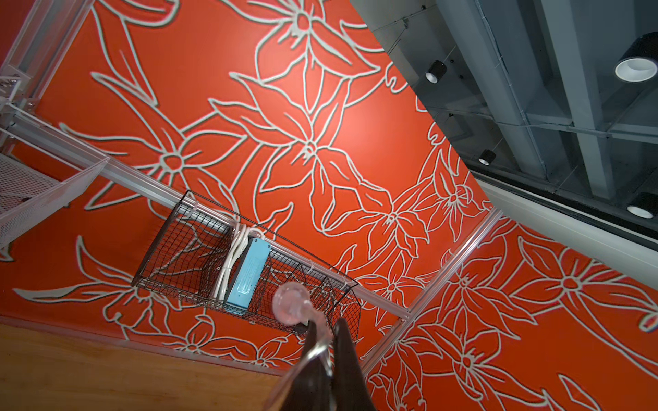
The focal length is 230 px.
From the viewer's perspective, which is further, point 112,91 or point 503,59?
point 503,59

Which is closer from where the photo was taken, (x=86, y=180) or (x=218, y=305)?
(x=86, y=180)

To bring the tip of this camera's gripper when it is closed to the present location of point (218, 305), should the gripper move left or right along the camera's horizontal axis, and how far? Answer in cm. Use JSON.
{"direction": "left", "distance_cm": 24.2}

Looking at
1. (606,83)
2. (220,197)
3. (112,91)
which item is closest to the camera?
(112,91)

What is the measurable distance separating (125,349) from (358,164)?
29.11 inches

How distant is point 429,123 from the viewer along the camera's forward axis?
667 millimetres

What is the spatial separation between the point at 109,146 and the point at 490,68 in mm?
3072

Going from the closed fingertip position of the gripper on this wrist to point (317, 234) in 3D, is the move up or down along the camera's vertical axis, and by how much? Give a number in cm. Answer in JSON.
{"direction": "down", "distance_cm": 4.8}

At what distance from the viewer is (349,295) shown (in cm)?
83.2

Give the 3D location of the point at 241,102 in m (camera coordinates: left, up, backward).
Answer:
(0.196, 0.193, -0.495)

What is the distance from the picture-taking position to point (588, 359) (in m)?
0.599

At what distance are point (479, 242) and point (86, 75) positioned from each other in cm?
120.5

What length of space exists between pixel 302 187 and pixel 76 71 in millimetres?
457

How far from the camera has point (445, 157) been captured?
736 millimetres

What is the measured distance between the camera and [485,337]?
775mm

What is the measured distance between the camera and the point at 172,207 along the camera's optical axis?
0.497 metres

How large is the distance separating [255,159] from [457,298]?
0.874 m

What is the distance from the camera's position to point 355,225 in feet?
2.370

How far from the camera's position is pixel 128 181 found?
0.457m

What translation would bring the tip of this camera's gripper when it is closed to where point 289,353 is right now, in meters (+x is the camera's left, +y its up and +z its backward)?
(0.158, -0.483, -0.750)

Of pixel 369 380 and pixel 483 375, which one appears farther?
pixel 369 380

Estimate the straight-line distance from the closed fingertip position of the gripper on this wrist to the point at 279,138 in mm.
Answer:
506

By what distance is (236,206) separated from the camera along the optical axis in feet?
1.889

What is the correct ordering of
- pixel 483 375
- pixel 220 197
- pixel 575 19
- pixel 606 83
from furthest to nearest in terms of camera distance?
pixel 606 83 → pixel 575 19 → pixel 483 375 → pixel 220 197

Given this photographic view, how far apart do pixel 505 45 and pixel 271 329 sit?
306.5cm

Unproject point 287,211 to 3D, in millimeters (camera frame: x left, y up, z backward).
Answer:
(123, -33, -629)

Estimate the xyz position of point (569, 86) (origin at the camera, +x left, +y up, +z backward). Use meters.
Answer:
(-1.989, 0.887, -1.937)
